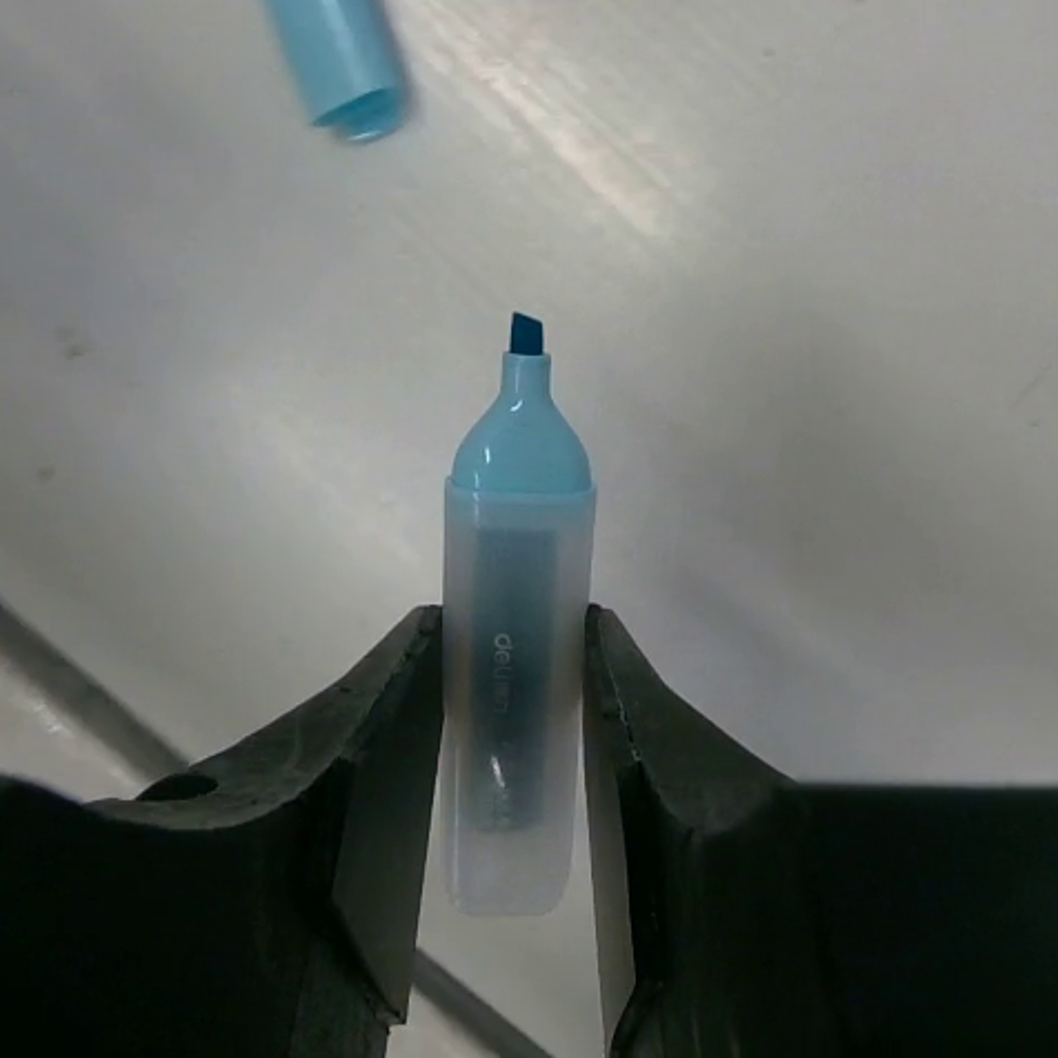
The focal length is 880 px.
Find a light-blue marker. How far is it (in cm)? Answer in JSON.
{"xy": [518, 485], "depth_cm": 12.9}
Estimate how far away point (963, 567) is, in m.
0.224
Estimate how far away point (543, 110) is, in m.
0.211
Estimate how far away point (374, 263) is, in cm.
22.6
